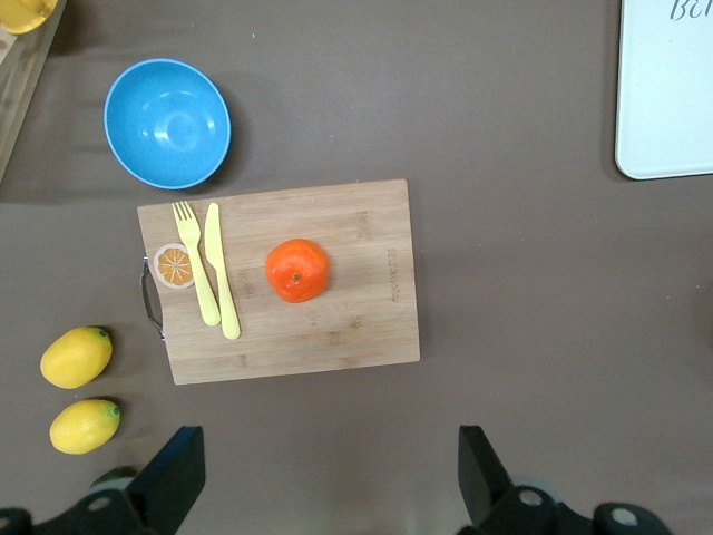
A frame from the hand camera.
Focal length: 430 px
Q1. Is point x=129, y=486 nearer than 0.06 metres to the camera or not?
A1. no

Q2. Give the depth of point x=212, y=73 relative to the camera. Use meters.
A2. Its depth is about 0.500 metres.

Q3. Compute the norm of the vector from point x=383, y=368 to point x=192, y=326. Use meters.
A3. Best guess: 0.257 metres.

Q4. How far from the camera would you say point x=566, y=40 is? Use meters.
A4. Estimated at 0.504 metres.

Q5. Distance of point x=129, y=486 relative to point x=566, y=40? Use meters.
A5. Looks like 0.595 metres.

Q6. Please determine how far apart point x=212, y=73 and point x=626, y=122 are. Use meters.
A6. Estimated: 0.500 metres.

